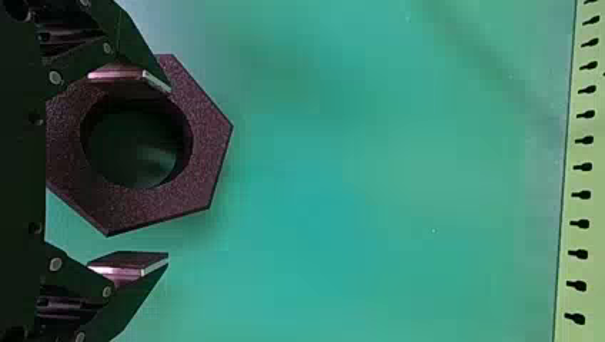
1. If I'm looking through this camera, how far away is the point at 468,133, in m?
0.470 m
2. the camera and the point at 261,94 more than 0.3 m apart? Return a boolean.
true
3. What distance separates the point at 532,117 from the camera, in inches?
20.9 in
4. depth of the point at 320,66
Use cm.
39.1 cm
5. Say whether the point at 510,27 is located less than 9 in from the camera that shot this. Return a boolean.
false
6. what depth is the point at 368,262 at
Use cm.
38.9 cm
